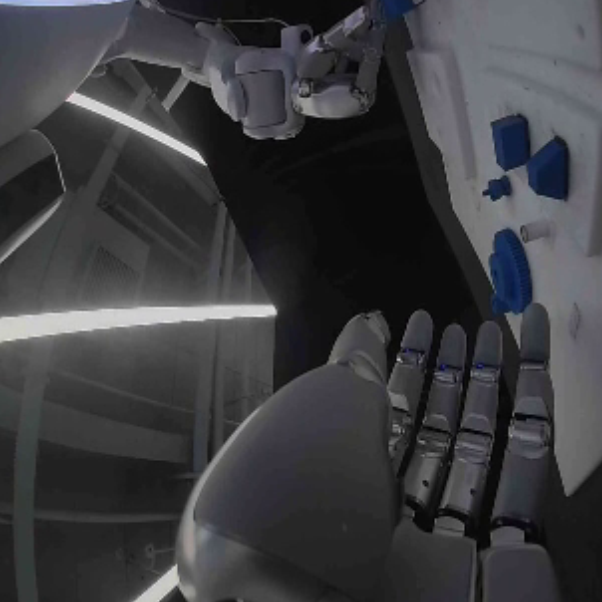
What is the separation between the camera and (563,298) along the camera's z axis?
109 mm

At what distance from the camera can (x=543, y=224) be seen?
0.370 ft

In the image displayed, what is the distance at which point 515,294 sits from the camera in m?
0.164

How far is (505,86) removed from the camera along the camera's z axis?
10.4cm

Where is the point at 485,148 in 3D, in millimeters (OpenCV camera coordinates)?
(145, -106, 177)

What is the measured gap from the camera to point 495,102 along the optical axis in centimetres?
12.3

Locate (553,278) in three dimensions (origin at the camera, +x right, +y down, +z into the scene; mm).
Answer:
(151, -18, 118)

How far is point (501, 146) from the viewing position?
10.7 centimetres

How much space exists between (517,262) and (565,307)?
0.052m

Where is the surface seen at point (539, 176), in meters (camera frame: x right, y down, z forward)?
(0.096, -0.046, 0.081)

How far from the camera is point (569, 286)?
10.1 centimetres

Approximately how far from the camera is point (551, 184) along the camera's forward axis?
0.262ft

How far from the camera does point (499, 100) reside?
117 mm
